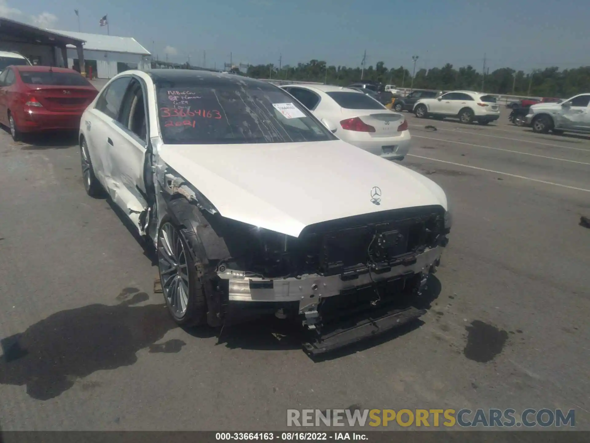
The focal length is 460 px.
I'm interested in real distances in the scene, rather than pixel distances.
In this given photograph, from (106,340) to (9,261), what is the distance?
1834 mm

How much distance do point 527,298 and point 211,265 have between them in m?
2.99

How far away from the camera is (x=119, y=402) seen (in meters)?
2.68

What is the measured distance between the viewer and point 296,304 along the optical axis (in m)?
2.90

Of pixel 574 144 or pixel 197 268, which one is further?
pixel 574 144

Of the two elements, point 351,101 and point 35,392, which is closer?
point 35,392

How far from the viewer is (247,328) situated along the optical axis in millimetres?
3438

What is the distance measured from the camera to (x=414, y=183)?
11.8 feet

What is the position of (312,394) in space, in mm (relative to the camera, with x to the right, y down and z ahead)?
(106, 1059, 2826)

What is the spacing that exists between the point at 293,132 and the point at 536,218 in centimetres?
422

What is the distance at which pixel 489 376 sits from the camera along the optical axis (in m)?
3.10

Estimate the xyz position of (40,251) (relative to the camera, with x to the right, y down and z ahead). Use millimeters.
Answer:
(-2561, 304, 4641)

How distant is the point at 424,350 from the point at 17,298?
10.6ft

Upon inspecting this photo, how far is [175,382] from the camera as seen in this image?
2.87 metres

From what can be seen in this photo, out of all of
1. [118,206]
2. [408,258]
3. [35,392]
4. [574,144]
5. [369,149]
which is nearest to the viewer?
[35,392]

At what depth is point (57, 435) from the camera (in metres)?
2.45

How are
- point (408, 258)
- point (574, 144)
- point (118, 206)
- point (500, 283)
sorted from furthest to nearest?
point (574, 144) → point (118, 206) → point (500, 283) → point (408, 258)

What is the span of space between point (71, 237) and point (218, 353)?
109 inches

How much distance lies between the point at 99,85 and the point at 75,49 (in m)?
29.6

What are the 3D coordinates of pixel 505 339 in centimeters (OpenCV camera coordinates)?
(162, 90, 354)

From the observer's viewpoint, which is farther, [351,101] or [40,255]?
[351,101]

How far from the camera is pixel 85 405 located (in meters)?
2.65

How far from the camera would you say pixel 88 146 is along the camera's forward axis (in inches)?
231
